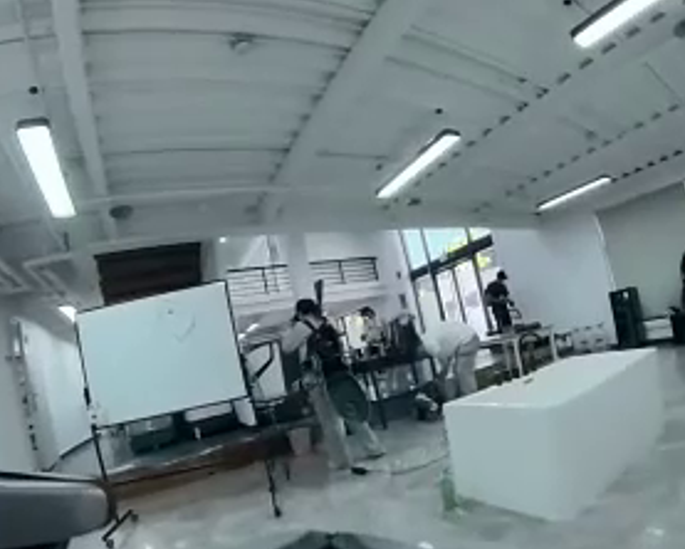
depth at pixel column 233, row 114 - 2.79 m
camera depth of pixel column 184, row 169 - 3.26 m
line length pixel column 228, row 382 to pixel column 394, row 213 - 2.99 m
